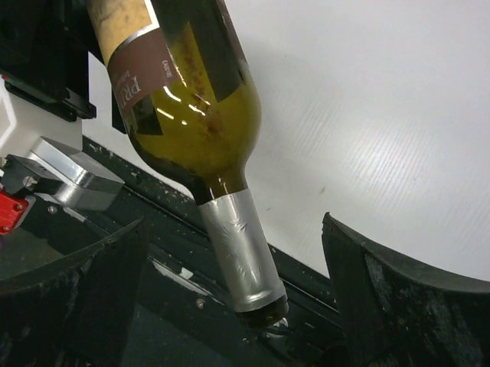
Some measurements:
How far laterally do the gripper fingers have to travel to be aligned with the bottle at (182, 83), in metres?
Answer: Left by 0.022 m.
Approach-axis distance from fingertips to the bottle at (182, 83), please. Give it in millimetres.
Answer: Approximately 39 mm.
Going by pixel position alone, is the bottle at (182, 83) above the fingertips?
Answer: Yes.
